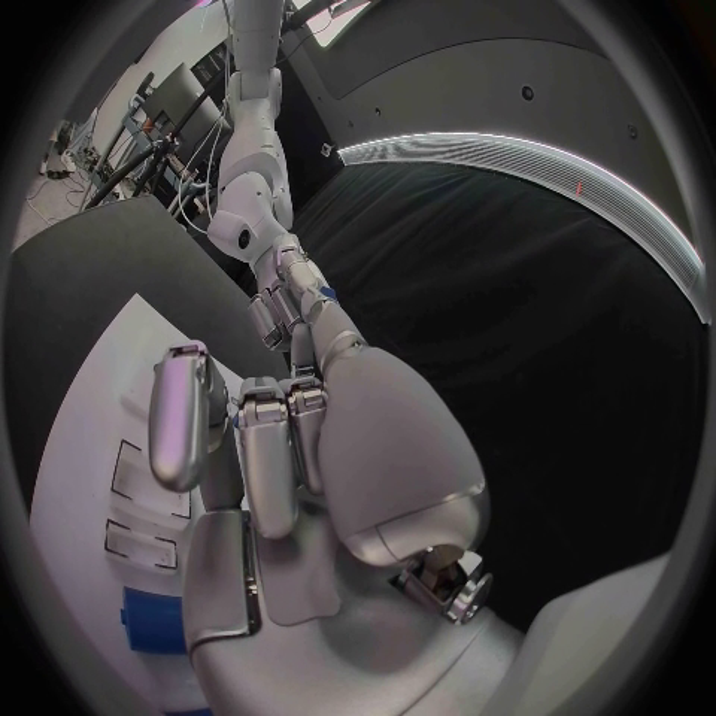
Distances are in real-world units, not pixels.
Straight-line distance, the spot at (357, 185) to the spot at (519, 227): 1676 millimeters.
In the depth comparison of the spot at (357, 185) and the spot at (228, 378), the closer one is the spot at (228, 378).
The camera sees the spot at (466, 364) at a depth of 625 millimeters.
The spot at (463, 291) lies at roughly 739 millimeters from the camera.
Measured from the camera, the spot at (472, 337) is 650 millimeters away.
